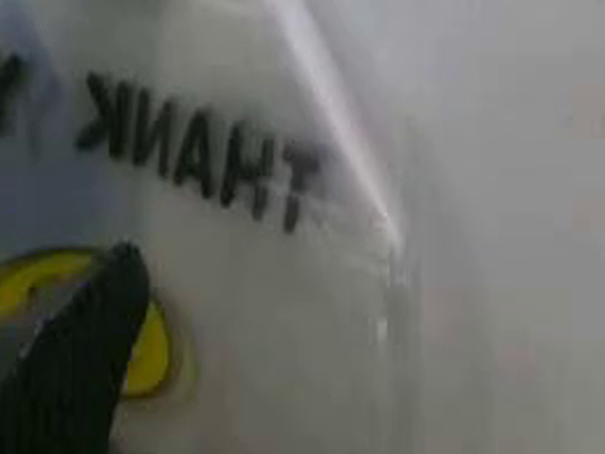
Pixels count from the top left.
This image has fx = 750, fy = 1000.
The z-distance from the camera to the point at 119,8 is 38.5cm.
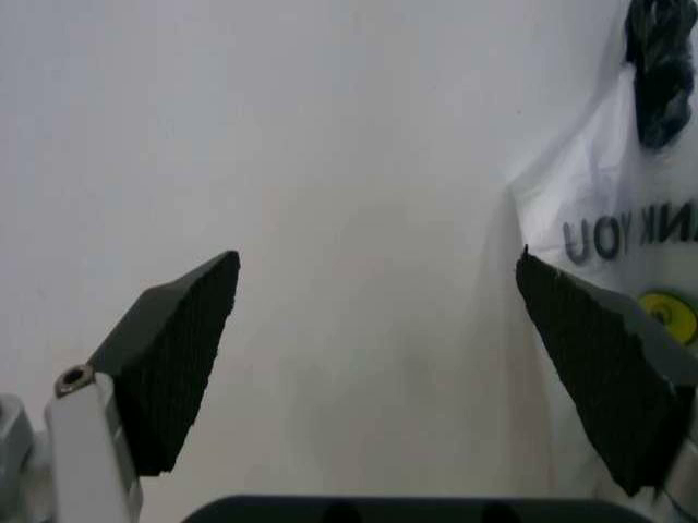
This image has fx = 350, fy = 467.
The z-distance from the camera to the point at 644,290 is 37.9cm.
